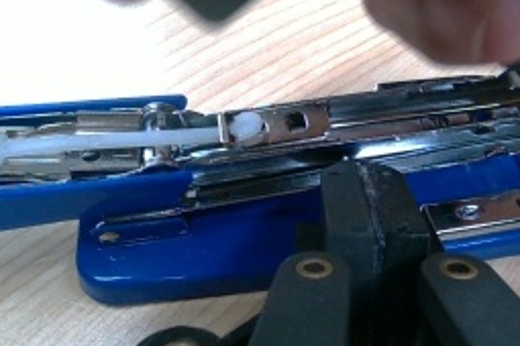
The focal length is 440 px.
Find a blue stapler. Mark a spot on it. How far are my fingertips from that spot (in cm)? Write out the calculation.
Where the fingertips would meet: pixel (351, 222), depth ≈ 11.4 cm
Blue stapler: pixel (186, 186), depth ≈ 9.6 cm
Ahead = object depth - fingertip depth = 9.6 - 11.4 = -1.8 cm
Right of the fingertips ≈ -3.7 cm
Down from the fingertips ≈ -0.9 cm
Straight-line distance = √(ahead² + right² + down²) = √((-1.8)² + (-3.7)² + (-0.9)²) = 4.2 cm
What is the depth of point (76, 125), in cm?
9.7
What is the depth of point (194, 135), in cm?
10.0
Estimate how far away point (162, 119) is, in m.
0.102
